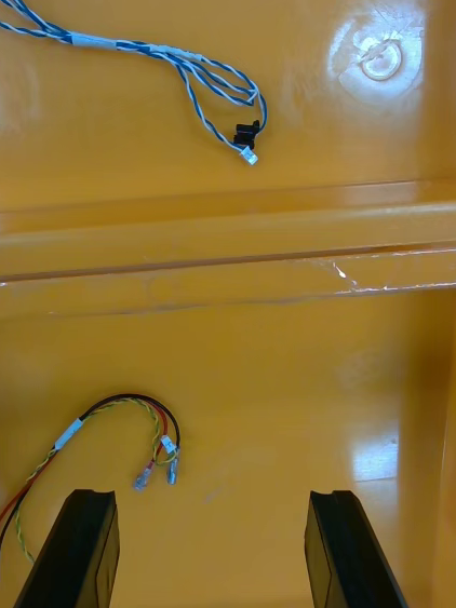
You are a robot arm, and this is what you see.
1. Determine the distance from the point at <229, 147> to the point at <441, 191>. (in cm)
9.6 centimeters.
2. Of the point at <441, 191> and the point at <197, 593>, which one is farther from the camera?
The point at <197, 593>.
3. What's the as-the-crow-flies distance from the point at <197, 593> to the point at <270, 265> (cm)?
24.5 centimeters.
